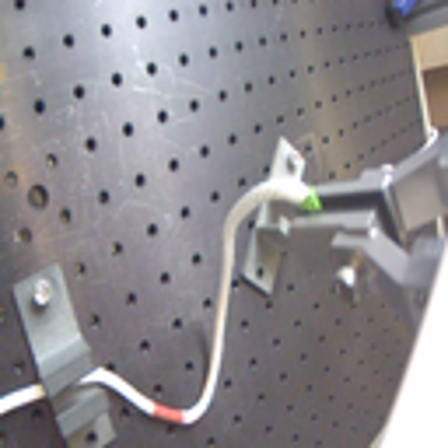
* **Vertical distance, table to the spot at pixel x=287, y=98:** 0.0 cm
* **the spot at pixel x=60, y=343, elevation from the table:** 1.7 cm
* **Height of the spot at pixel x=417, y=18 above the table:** 1.7 cm
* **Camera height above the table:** 21.8 cm
